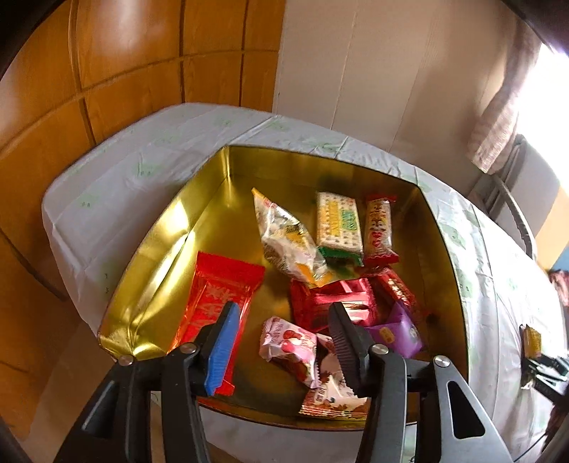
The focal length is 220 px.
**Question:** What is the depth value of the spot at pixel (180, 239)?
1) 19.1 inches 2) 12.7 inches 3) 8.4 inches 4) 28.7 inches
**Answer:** 3

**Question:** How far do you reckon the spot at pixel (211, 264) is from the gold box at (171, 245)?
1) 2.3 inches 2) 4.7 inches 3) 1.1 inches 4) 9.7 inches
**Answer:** 1

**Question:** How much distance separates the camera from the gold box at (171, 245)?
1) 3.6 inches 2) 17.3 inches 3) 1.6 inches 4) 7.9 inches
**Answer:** 4

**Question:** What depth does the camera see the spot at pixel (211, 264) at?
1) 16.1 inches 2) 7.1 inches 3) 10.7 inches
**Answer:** 2

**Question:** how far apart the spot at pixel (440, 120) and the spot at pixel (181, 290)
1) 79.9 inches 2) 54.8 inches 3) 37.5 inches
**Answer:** 2

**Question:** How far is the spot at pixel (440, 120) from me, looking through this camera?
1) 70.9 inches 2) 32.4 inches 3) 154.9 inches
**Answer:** 2

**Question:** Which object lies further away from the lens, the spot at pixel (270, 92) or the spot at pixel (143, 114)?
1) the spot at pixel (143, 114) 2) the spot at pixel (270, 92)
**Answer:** 2

